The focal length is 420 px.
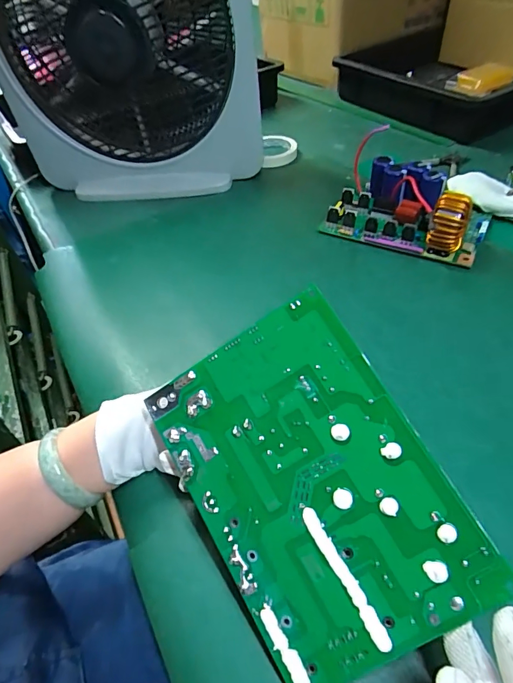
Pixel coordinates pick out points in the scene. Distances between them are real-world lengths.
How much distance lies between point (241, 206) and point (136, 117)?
0.20 m

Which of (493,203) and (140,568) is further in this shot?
(493,203)

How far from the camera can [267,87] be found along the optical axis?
2.950 ft

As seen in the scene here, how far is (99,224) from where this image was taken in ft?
2.06

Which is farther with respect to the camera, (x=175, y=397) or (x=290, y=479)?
(x=175, y=397)

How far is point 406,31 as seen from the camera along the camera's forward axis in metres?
0.92

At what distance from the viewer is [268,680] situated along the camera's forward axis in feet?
0.82

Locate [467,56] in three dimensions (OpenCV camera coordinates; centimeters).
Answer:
(47.7, -64.2, 93.8)

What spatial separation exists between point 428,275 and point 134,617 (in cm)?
45.8

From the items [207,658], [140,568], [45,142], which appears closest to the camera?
[207,658]

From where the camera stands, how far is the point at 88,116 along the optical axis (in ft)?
2.03

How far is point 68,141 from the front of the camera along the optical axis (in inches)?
25.46

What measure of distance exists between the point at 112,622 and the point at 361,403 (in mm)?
293

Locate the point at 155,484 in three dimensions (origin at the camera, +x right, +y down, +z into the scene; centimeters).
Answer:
(-8.2, 11.6, 33.8)

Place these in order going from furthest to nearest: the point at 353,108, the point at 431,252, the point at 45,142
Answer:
1. the point at 353,108
2. the point at 45,142
3. the point at 431,252

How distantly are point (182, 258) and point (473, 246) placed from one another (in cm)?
37.2

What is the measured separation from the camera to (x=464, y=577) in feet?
0.72

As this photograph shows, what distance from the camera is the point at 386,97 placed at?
0.81 metres

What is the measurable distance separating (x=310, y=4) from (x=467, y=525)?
1.06 m

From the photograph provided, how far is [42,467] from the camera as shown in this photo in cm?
31.5

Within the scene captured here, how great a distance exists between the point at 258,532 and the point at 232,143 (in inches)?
26.04

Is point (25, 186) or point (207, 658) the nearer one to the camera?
point (207, 658)

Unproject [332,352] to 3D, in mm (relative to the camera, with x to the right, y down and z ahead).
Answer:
(47, 7, 255)
